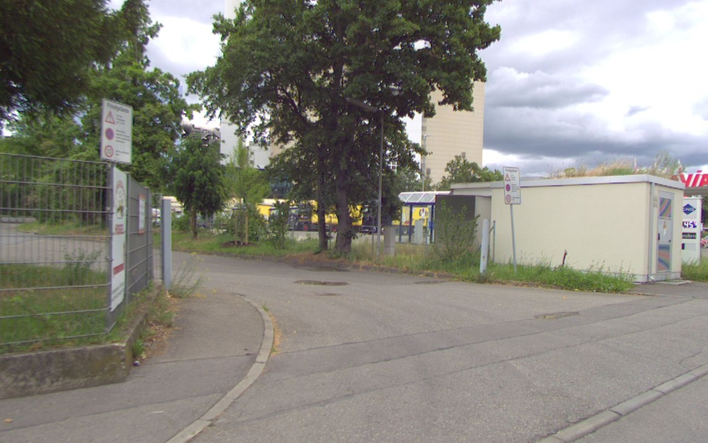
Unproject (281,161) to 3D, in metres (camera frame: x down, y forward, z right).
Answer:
(-2.22, 21.03, -2.80)

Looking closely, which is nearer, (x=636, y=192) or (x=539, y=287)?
(x=539, y=287)

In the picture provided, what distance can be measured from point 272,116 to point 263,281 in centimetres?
1189

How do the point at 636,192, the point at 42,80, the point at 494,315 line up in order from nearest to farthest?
1. the point at 42,80
2. the point at 494,315
3. the point at 636,192

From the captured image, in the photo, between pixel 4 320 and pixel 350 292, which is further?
pixel 350 292

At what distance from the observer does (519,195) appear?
15419 millimetres

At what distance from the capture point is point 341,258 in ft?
64.1

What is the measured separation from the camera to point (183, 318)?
692 centimetres

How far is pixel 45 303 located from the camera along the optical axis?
5.09 m

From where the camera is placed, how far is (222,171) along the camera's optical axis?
2840 centimetres

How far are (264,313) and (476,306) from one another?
4220 mm

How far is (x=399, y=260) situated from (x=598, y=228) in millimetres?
5921

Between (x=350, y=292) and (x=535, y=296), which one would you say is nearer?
(x=350, y=292)

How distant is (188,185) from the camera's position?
88.9 feet

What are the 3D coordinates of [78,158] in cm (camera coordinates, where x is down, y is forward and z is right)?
(-50, 445, -226)

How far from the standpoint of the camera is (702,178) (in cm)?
4359

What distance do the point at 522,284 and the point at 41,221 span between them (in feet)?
40.6

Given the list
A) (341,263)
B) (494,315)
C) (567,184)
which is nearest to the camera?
(494,315)

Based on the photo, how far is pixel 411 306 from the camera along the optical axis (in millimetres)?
9474

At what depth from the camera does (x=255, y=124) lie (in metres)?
23.0

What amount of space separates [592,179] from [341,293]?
10.00 metres

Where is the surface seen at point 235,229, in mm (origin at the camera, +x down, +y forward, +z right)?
(424, 29071, -6305)

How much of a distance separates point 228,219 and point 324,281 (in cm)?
1795
